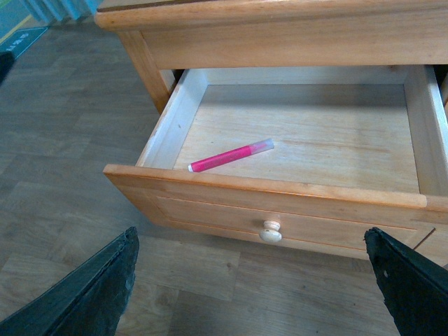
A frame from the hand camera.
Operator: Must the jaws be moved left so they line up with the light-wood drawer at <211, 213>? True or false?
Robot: True.
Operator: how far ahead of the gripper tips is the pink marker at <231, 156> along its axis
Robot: ~29.0 cm.
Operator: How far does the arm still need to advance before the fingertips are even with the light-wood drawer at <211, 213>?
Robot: ~18.4 cm.
